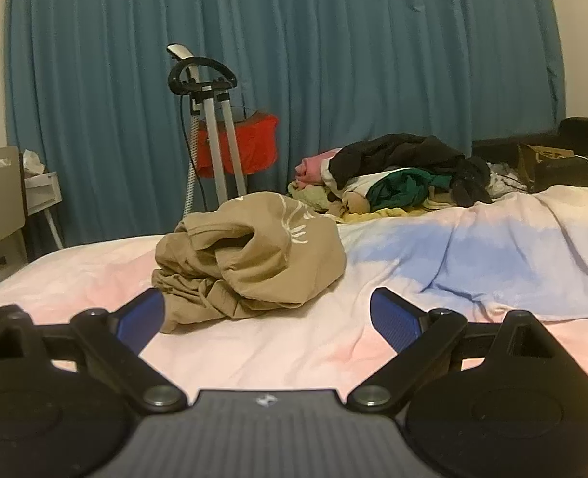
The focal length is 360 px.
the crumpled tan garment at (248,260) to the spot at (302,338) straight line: 0.3 feet
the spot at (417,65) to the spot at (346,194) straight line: 2.6 feet
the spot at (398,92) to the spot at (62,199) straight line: 6.0 feet
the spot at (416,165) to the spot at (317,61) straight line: 2.2 feet
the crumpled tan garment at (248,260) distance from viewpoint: 1.3 feet
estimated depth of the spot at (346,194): 4.1 feet
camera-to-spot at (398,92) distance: 5.0 feet
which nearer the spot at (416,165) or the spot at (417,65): the spot at (416,165)
